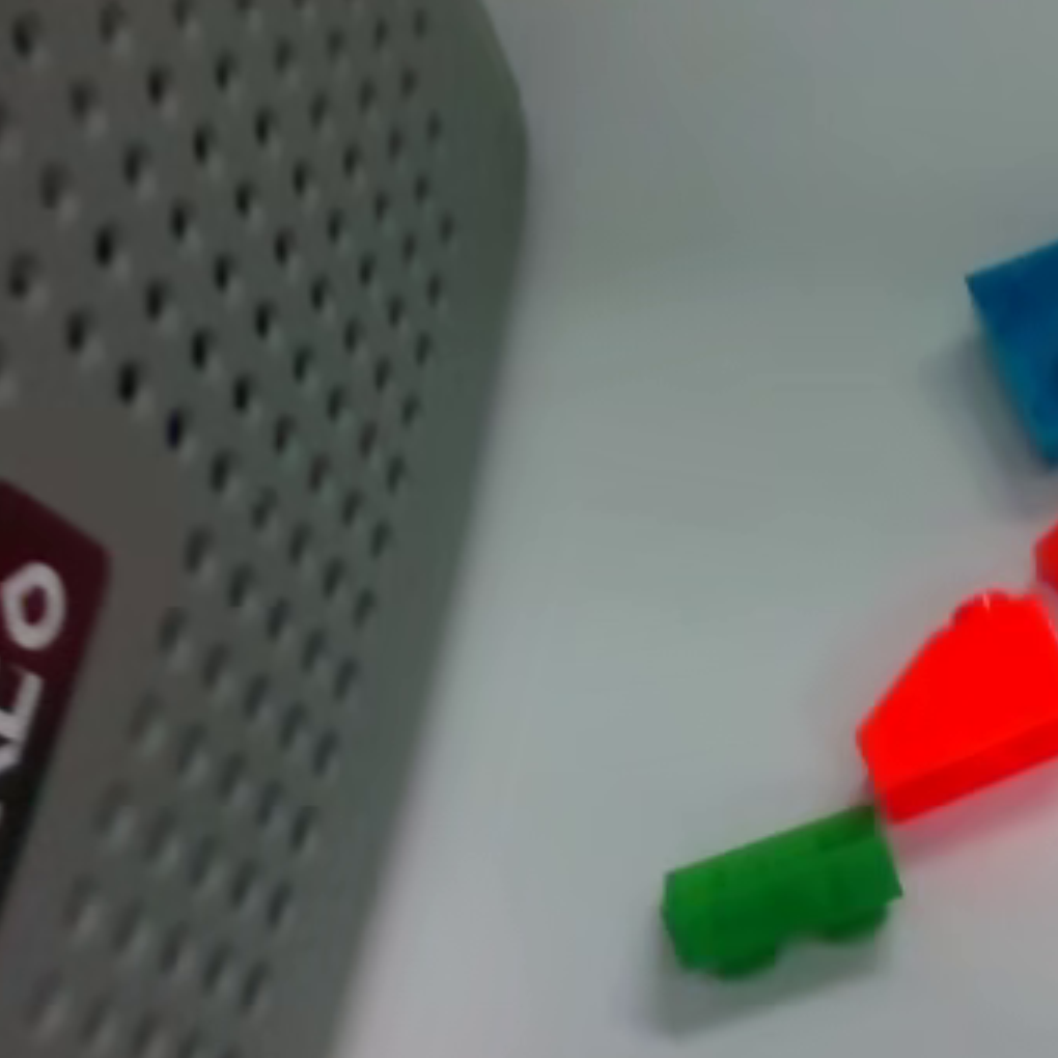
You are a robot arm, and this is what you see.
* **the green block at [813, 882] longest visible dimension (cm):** 3.1
